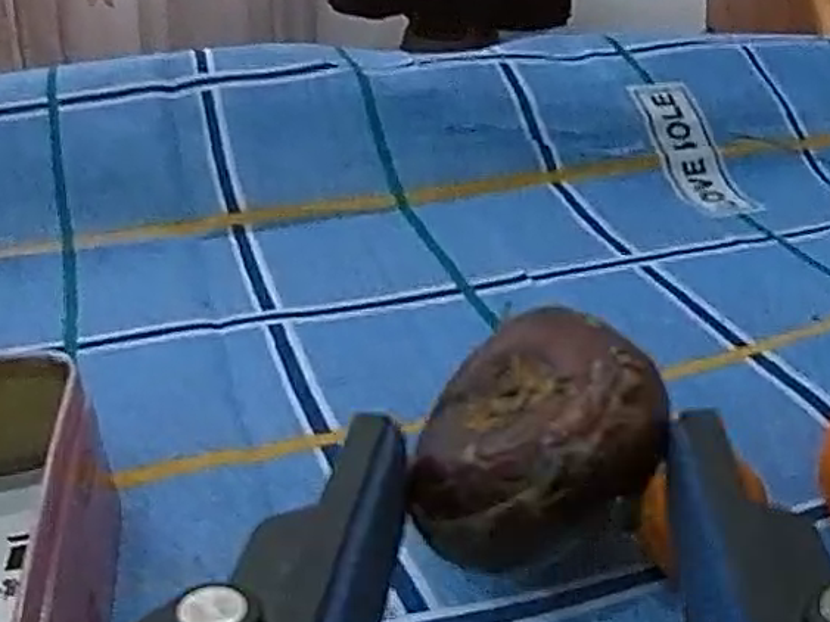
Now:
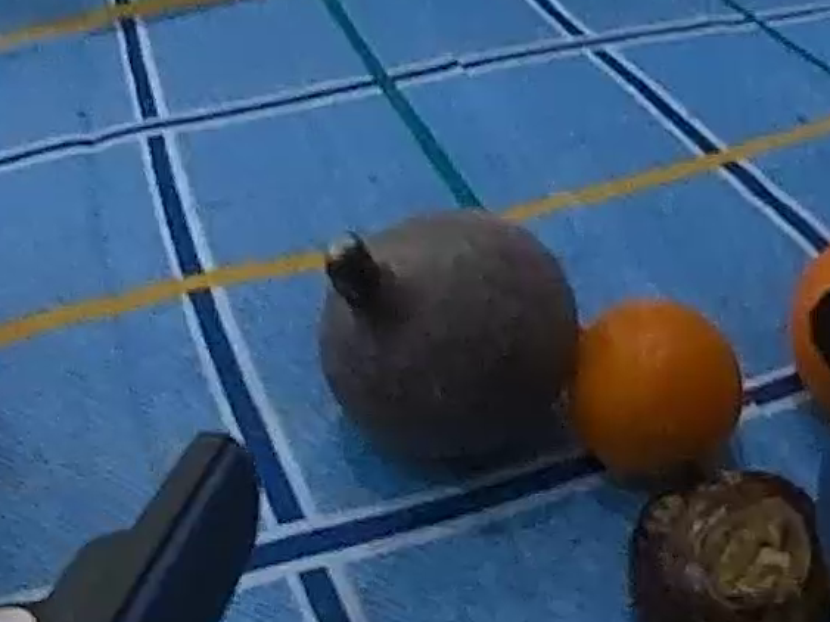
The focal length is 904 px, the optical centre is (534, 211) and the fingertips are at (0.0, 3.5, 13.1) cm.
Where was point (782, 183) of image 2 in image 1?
[799, 368]
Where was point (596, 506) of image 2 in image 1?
[657, 604]
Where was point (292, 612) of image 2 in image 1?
out of view
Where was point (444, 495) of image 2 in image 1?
[536, 597]
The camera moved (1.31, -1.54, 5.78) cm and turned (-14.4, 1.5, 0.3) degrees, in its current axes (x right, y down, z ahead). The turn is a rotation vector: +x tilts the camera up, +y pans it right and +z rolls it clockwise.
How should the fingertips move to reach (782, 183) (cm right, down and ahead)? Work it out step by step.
In image 1: (799, 368)
Lens distortion: too large to triangulate
Estimated depth: about 25.7 cm
Right of the camera = (x - centre x) * depth / focal length = (782 - 534) * 25.7 / 904 = 7.1 cm
Down from the camera = (y - centre y) * depth / focal length = (183 - 211) * 25.7 / 904 = -0.8 cm
Offset = (right, down, depth) - fingertips = (7.1, -0.8, 25.7) - (0.0, 3.5, 13.1) = (7.1, -4.3, 12.6) cm
Between the fingers? no
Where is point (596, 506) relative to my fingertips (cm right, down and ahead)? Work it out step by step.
In image 1: (657, 604)
Lens distortion: too large to triangulate
Estimated depth: about 17.2 cm
Right of the camera: about 1.2 cm
Down from the camera: about 5.8 cm
Offset = (right, down, depth) - fingertips = (1.2, 5.8, 17.2) - (0.0, 3.5, 13.1) = (1.2, 2.3, 4.1) cm
Between the fingers? no
